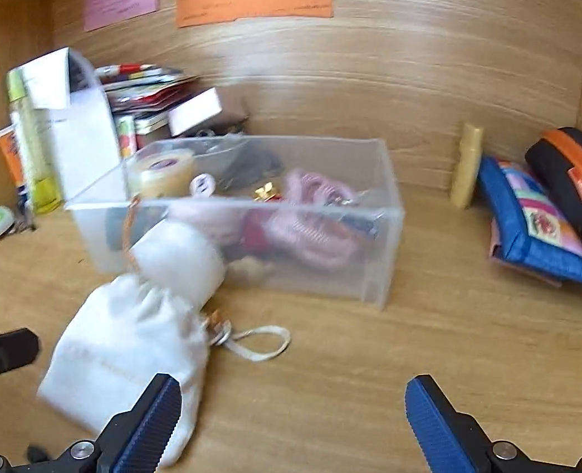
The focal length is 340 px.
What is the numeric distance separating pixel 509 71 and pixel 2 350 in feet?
1.65

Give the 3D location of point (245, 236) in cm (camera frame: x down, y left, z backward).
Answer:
(0.0, 3.0, -22.7)

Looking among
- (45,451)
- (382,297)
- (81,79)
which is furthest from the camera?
(81,79)

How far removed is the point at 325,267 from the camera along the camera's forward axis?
0.758 feet

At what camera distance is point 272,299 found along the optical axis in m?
0.25

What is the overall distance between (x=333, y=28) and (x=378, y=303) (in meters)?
0.32

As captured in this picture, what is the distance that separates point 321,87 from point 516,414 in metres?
0.39

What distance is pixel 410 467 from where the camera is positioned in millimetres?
136

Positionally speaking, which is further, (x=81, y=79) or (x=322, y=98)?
(x=322, y=98)

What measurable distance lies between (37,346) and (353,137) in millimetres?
394

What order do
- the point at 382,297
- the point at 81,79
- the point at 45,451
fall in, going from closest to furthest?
1. the point at 45,451
2. the point at 382,297
3. the point at 81,79

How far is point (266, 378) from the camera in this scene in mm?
188

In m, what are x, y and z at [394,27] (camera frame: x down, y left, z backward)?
(-0.248, -0.116, -0.336)

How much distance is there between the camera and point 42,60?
28.4cm

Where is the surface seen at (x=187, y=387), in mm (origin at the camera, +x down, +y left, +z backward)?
(76, 54, -159)

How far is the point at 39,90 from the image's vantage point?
0.32 metres

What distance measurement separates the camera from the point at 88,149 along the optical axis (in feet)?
1.24

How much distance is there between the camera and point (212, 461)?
14.2 cm

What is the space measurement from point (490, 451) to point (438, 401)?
0.02 meters

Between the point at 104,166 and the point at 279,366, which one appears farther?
the point at 104,166

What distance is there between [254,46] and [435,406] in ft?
1.42

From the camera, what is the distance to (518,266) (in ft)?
0.90

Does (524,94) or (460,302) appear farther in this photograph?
(524,94)
